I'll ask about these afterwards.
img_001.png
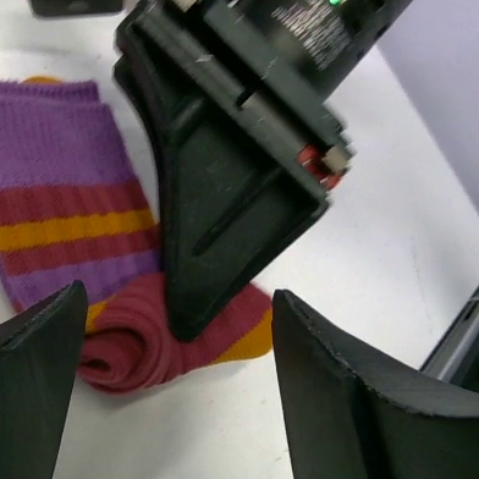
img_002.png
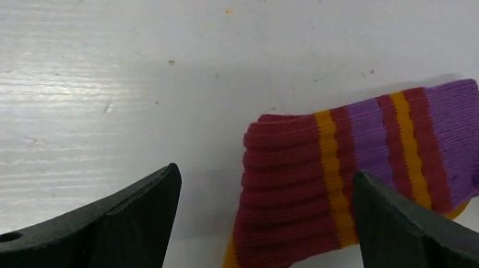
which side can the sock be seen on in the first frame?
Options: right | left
left
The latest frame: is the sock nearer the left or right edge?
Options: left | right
right
